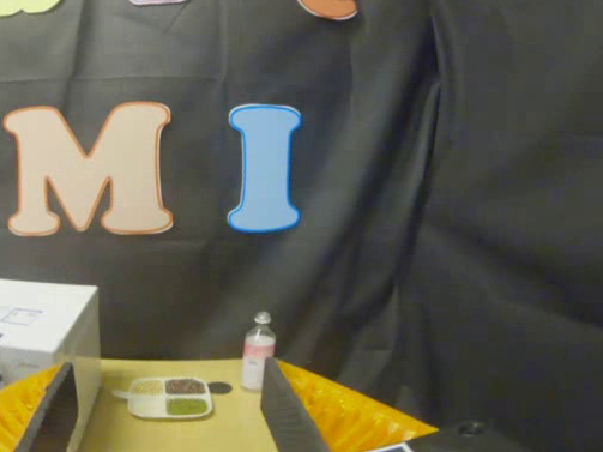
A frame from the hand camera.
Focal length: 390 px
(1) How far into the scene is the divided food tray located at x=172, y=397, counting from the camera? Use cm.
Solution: 62 cm
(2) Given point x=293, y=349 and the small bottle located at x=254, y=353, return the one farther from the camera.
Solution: point x=293, y=349
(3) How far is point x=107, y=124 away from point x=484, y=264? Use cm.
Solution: 84 cm
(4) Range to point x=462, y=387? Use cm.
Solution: 74 cm
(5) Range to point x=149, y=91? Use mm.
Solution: 706 mm
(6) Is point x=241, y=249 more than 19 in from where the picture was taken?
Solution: yes
